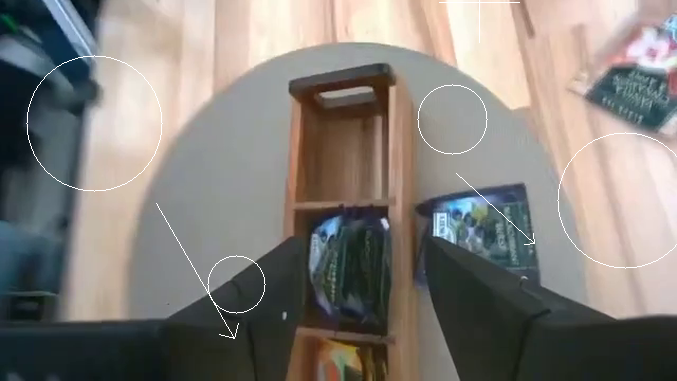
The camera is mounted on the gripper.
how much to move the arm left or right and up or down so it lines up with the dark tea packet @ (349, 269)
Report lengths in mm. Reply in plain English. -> The move is 3 mm to the left and 55 mm down.
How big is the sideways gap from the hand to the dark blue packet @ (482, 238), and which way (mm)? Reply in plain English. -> 83 mm to the right or so.
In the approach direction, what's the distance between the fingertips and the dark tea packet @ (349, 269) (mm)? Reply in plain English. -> 74 mm or so.
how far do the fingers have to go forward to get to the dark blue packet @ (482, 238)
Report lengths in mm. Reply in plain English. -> About 100 mm, forward only.
